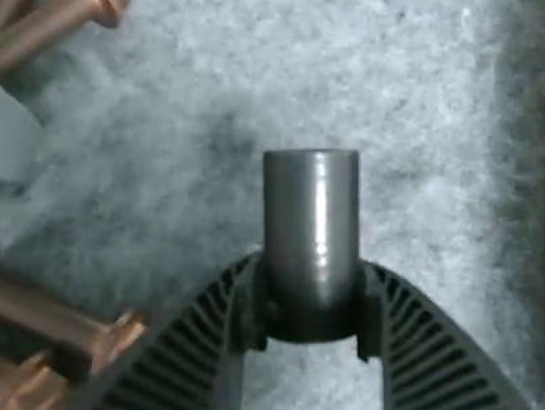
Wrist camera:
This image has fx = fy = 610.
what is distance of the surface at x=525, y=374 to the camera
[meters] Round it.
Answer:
0.15
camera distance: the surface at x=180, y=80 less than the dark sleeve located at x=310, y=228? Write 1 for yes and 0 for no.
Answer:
0
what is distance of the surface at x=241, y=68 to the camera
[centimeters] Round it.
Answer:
17
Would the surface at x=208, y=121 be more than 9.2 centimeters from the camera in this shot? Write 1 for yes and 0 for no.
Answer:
1
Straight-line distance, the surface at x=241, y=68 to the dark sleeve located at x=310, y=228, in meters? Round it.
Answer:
0.07
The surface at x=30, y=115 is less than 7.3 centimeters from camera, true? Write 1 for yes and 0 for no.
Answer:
0
